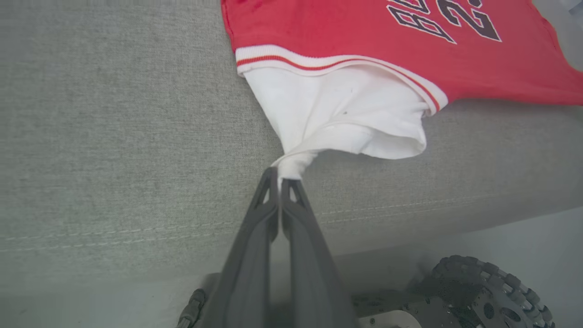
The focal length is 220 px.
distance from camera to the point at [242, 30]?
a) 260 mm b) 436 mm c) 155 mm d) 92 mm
c) 155 mm

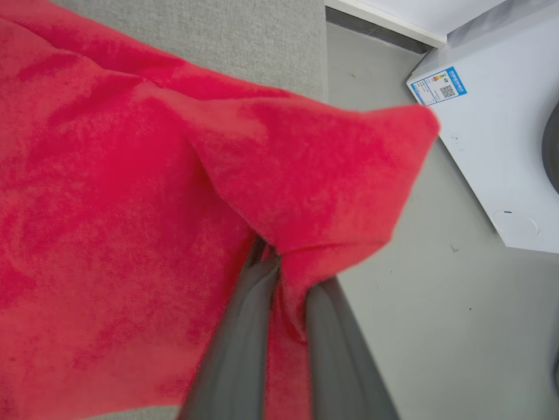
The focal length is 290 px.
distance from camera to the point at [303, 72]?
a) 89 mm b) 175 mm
b) 175 mm

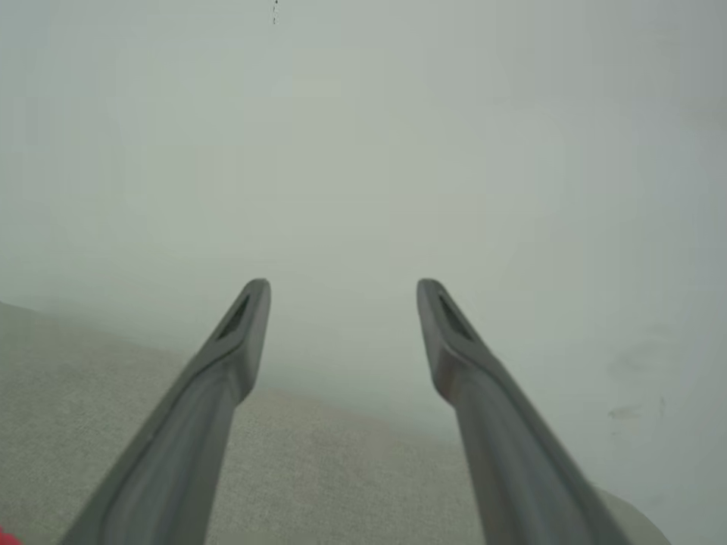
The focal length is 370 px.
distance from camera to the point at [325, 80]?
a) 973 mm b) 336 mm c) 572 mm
c) 572 mm

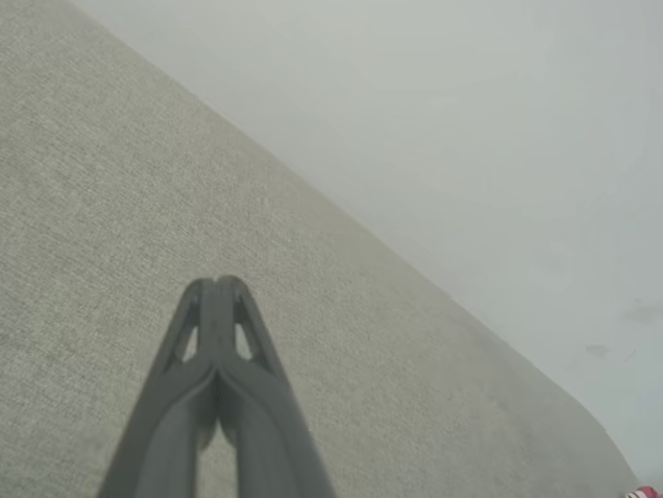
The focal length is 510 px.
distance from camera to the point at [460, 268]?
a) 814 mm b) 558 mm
a) 814 mm

